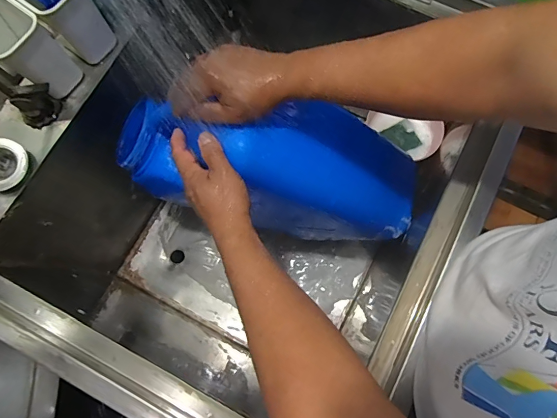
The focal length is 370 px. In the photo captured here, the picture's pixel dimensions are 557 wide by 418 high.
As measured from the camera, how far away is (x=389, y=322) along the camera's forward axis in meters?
0.47

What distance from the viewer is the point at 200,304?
2.891 ft

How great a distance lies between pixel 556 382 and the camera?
0.23 meters

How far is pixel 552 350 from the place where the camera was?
0.25m

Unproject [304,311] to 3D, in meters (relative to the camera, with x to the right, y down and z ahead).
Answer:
(0.025, 0.095, 0.344)

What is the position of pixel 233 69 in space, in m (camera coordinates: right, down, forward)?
(-0.047, -0.148, 0.397)

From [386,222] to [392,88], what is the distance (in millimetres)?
315

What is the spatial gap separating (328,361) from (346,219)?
1.004 feet

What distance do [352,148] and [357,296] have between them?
0.44 m

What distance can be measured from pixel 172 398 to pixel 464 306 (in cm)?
35.5

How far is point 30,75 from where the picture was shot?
0.51m

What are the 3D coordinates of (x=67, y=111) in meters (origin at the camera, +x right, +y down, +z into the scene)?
(-0.311, -0.144, 0.570)

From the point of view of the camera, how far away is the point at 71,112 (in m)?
0.57

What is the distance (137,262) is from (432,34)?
816 millimetres

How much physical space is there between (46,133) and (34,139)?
0.02 m

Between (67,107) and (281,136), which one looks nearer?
(281,136)

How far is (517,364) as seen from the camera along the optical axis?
0.26 meters

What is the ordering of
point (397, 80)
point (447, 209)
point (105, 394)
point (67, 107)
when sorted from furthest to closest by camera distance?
point (67, 107) > point (447, 209) > point (105, 394) > point (397, 80)

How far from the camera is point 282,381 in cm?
29.8

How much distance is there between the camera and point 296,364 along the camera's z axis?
0.30m

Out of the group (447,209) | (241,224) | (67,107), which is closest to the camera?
(241,224)

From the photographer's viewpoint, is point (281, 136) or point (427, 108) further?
point (281, 136)
